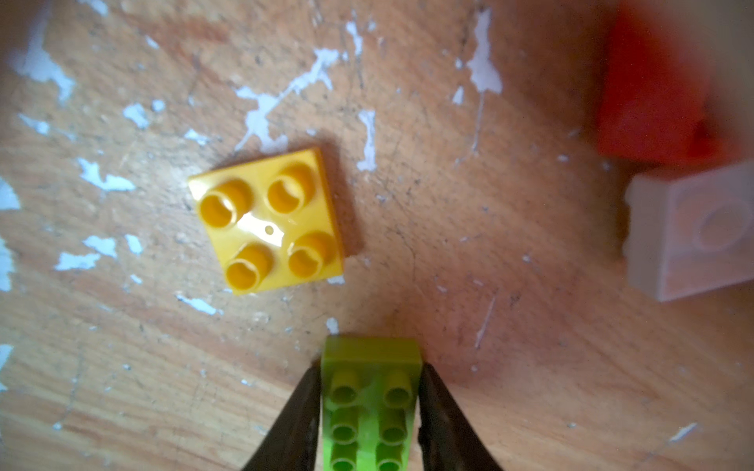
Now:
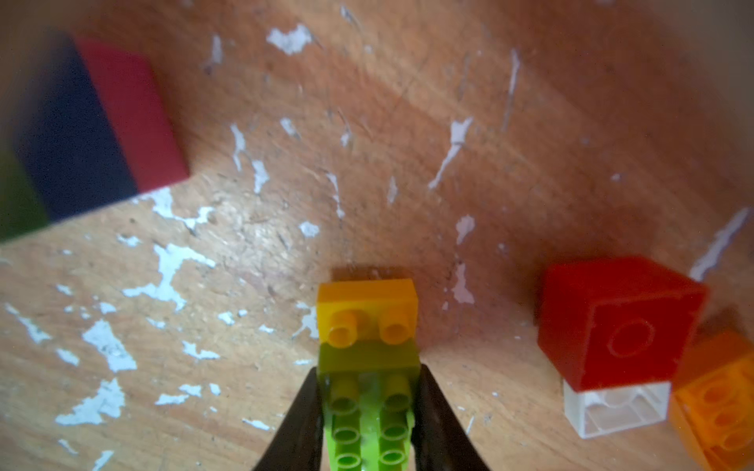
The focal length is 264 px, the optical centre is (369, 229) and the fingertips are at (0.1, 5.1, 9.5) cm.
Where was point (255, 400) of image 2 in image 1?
[192, 263]
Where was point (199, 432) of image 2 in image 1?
[122, 316]
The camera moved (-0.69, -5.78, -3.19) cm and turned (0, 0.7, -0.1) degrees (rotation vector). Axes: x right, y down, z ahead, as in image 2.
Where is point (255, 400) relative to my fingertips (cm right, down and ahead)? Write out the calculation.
In image 1: (192, 263)
Lens distortion: small
Without the rotation = (192, 263) rotated by (0, -0.7, 0.1) degrees = (187, 263)
Disparity in y = 263 - 400 = -137 px
Pixels from centre = 263 - 229 = 34 px
Depth = (focal length · move down - pixels from centre · move ahead) / disparity = (264 · (-5.78) - 34 · (-3.19)) / (-137) = (-1525.92 - (-108.46)) / (-137) = -1417.46 / (-137) = 10.3 cm
Right of the camera ≈ -4.5 cm
Down from the camera ≈ 6.2 cm
Offset = (right, down, depth) - fingertips = (-4.5, 6.2, 10.3) - (0.1, 5.1, 9.5) = (-4.6, 1.1, 0.8) cm
Would closing now pinch that exact spot? maybe
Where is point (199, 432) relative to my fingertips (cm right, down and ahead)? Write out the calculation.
In image 1: (122, 316)
Lens distortion: small
Without the rotation = (122, 316) rotated by (0, -0.7, 0.1) degrees = (116, 317)
Disparity in y = 317 - 432 = -115 px
Pixels from centre = 317 - 229 = 88 px
Depth = (focal length · move down - pixels from centre · move ahead) / disparity = (264 · (-5.78) - 88 · (-3.19)) / (-115) = (-1525.92 - (-280.72)) / (-115) = -1245.2 / (-115) = 10.8 cm
Right of the camera ≈ -6.9 cm
Down from the camera ≈ 7.7 cm
Offset = (right, down, depth) - fingertips = (-6.9, 7.7, 10.8) - (0.1, 5.1, 9.5) = (-7.0, 2.6, 1.3) cm
Would closing now pinch that exact spot? no
